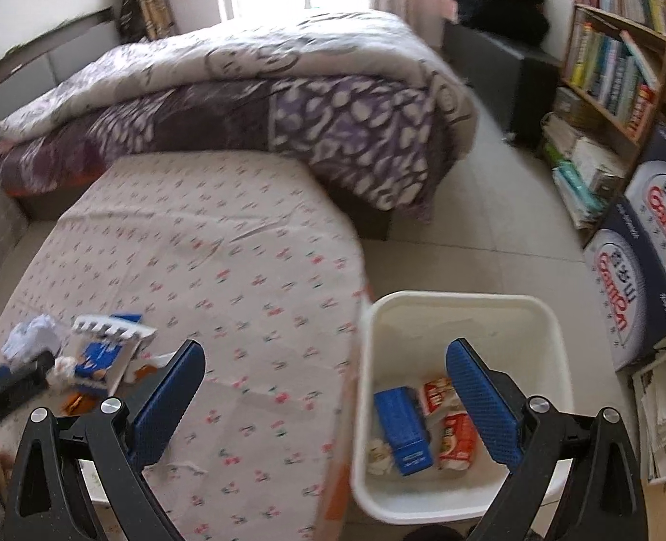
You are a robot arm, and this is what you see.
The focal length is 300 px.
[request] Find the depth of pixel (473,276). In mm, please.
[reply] 623 millimetres
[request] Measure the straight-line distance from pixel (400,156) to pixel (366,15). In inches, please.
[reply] 46.2 inches
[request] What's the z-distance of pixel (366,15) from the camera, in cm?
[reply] 101.7 centimetres
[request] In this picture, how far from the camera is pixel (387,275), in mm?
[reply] 635 millimetres
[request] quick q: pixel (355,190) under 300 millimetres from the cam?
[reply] no
